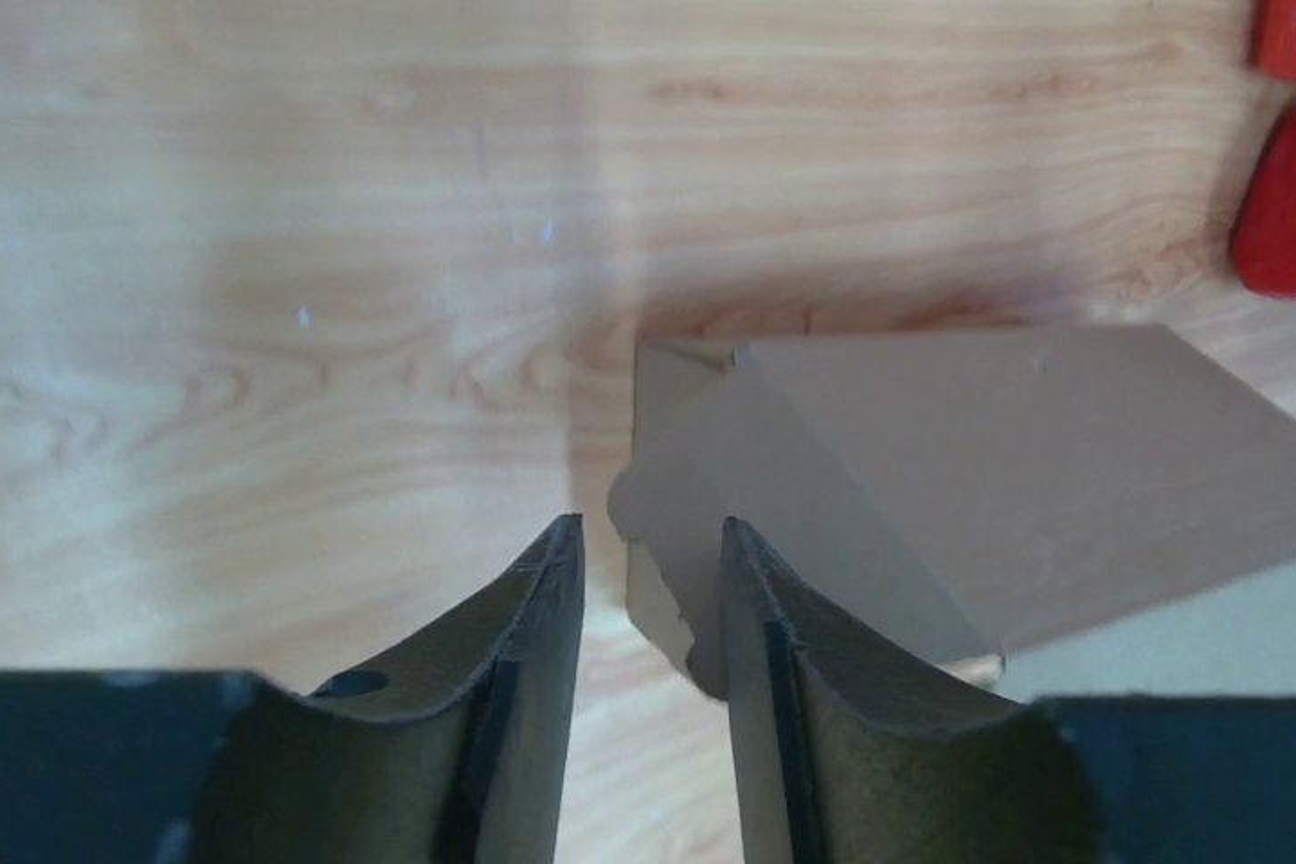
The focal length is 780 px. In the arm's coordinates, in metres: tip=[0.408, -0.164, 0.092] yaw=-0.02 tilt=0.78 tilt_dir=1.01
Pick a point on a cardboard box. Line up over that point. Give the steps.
Cardboard box: pixel (1034, 490)
Where the gripper would land: (520, 436)
Gap right in the image ~ 0.079 m
Gap up in the image ~ 0.004 m
Image right, in the arm's axes = (cos(yaw), sin(yaw)) = (cos(-0.02), sin(-0.02)) = (1.000, -0.020)
Image up, in the arm's axes = (-sin(yaw), cos(yaw)) = (0.020, 1.000)
Move = gap right * image right + gap up * image up = 0.079 * (1.000, -0.020) + 0.004 * (0.020, 1.000) = (0.079, 0.002) m
New position = tip + move = (0.408, -0.164) + (0.079, 0.002) = (0.487, -0.162) m
Length of the move = sqrt(0.079**2 + 0.002**2) = 0.079 m
Lined up already (within 0.02 m)? 0.079 >= 0.02, so no
